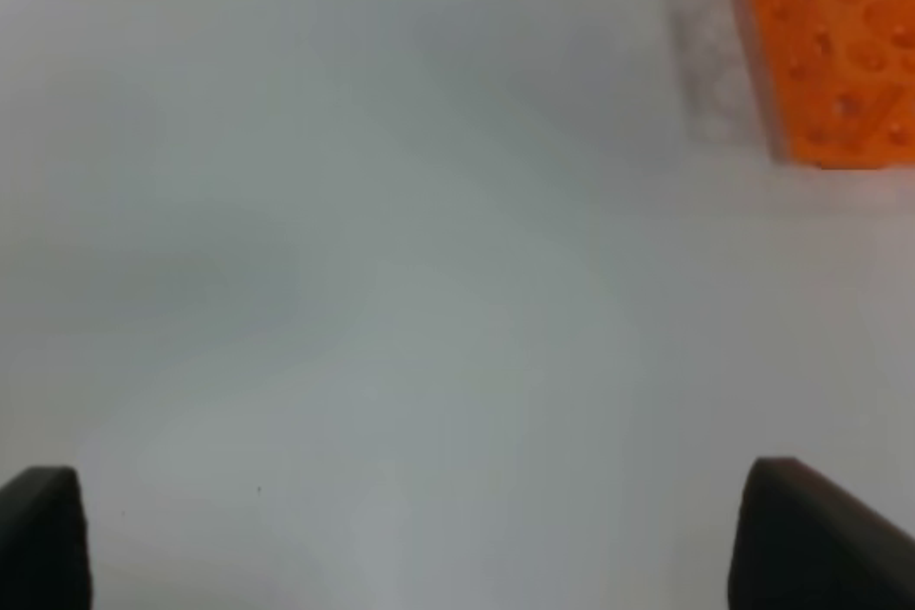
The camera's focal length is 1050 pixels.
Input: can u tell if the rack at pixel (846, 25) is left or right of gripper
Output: right
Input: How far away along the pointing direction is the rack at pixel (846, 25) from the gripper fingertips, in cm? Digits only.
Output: 32.6
